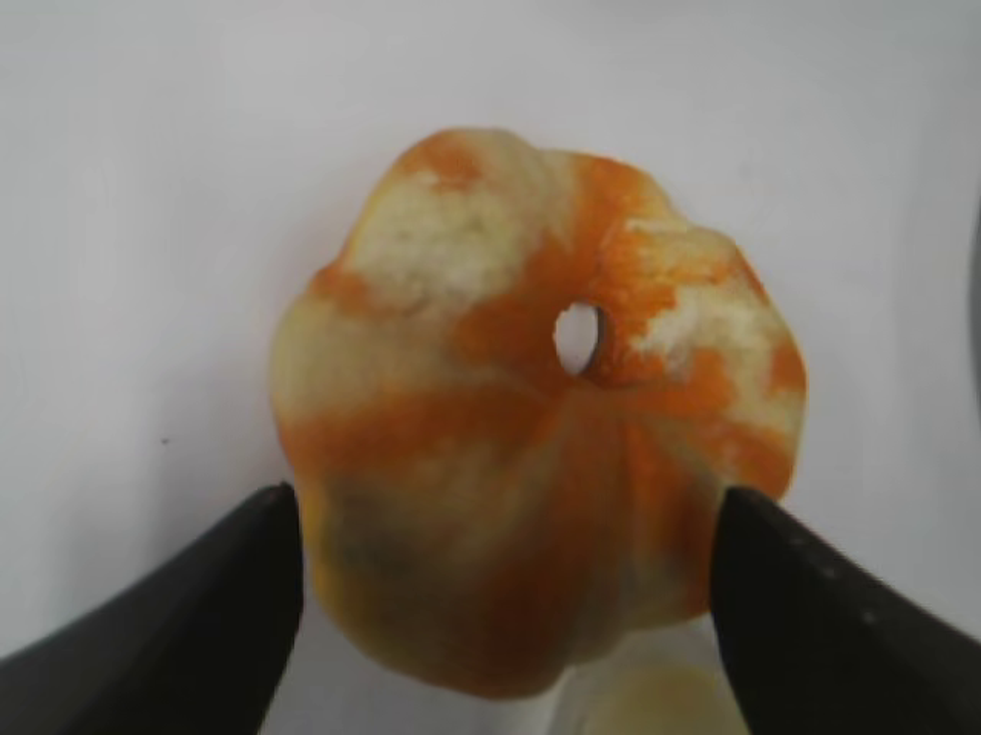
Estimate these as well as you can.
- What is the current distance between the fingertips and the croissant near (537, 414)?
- ~0.024 m
